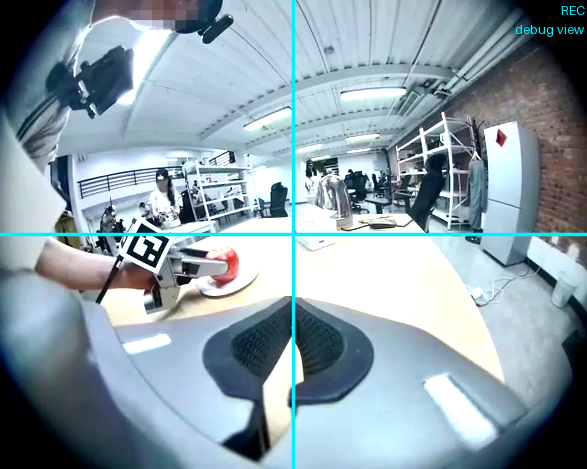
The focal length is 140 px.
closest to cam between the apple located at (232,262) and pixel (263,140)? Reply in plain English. The apple located at (232,262) is in front.
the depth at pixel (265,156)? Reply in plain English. Looks like 513 centimetres.
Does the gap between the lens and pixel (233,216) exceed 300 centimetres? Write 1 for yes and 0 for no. 1
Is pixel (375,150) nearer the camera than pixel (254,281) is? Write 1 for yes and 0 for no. 0
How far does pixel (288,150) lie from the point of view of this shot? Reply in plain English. It's about 495 centimetres away.
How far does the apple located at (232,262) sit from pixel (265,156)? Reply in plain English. My estimate is 576 centimetres.
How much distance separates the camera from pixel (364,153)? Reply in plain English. It's 449 centimetres away.
